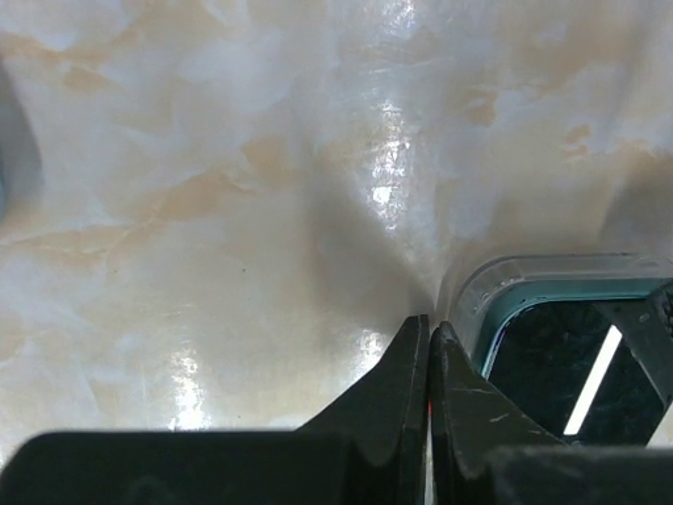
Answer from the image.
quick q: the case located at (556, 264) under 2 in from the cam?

no

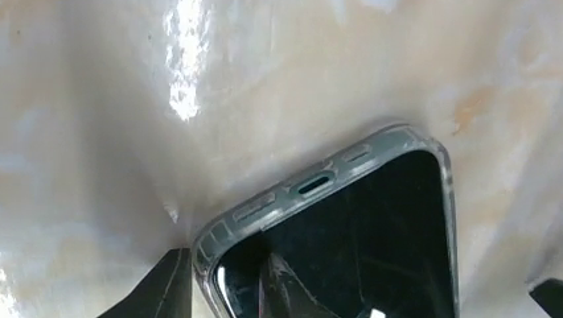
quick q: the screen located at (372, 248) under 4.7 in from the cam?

no

